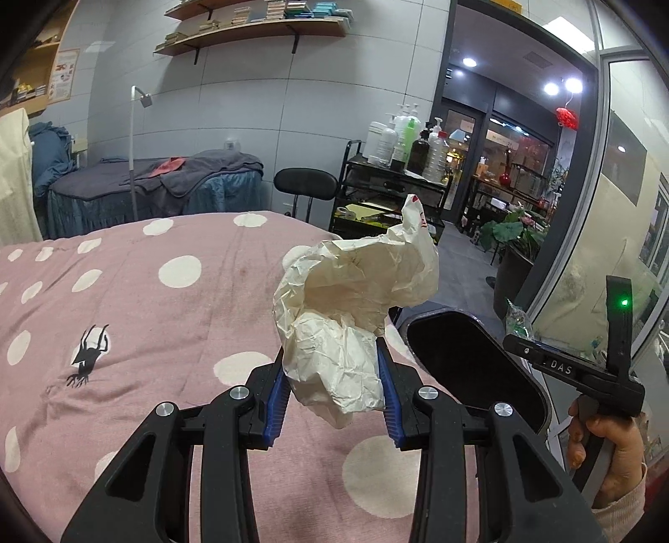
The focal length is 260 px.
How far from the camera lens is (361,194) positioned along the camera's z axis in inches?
31.83

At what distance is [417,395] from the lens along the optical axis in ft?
0.24

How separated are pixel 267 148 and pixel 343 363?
1.40 meters

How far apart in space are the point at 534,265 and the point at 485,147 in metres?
3.20

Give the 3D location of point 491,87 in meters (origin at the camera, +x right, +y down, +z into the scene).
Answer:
(2.548, -3.158, 2.716)

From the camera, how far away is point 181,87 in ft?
3.47

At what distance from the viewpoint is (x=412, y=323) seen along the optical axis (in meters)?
0.40

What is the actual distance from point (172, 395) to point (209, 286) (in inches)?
7.11

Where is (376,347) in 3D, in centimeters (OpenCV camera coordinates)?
(1.6, 2.7, 9.9)

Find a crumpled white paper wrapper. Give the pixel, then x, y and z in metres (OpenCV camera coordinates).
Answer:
(346, 304), at (0.004, 0.010, 0.106)

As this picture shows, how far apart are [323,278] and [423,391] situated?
0.184ft

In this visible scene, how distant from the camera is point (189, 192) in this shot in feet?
2.39

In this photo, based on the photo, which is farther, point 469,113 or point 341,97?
point 469,113

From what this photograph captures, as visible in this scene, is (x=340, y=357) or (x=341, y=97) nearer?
(x=340, y=357)

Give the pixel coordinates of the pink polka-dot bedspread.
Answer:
(146, 317)

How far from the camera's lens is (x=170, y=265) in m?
0.33

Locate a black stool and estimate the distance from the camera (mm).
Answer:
[305, 183], 1088 mm

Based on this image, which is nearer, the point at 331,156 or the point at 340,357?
the point at 340,357

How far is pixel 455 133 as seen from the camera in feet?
11.20

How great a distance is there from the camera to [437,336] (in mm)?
467
